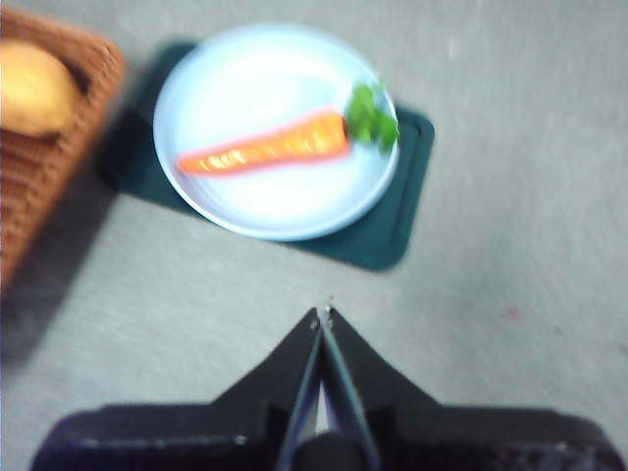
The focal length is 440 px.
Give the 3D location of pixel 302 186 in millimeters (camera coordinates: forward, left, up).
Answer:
(370, 16, 40)

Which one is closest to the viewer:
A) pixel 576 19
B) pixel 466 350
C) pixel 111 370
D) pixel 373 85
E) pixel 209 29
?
pixel 111 370

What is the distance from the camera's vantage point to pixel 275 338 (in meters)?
0.332

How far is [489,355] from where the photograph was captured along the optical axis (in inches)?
13.32

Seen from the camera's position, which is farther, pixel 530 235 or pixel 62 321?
pixel 530 235

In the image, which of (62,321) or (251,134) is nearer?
(62,321)

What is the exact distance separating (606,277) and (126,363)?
38.3 centimetres

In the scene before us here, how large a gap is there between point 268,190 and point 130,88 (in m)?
0.160

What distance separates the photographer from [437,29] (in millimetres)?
459

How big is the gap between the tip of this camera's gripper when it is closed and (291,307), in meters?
0.222

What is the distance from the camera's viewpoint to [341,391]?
0.309ft

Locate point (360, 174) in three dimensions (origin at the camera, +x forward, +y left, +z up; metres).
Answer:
(0.376, -0.033, 0.051)

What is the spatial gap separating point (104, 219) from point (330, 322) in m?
0.298

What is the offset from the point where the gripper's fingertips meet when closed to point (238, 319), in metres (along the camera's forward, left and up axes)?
(0.212, 0.064, -0.035)

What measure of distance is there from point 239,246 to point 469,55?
30.3 centimetres

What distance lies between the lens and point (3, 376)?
30.7 cm

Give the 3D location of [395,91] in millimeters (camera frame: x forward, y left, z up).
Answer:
(426, -71, 137)

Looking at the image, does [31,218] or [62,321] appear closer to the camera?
[31,218]

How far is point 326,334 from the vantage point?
11.2 centimetres

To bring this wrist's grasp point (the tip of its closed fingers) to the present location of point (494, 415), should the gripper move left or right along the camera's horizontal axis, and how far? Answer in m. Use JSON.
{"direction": "right", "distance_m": 0.021}

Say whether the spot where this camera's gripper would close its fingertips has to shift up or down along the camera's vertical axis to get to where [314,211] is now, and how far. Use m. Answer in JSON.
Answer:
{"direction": "up", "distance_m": 0.048}

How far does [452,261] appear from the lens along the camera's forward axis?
365mm

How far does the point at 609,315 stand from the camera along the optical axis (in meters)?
0.357

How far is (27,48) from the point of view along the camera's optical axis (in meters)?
0.317

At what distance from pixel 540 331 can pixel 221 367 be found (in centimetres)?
24.6

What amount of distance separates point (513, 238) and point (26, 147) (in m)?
0.407

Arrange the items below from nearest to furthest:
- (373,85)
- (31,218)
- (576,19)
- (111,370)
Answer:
(31,218)
(111,370)
(373,85)
(576,19)
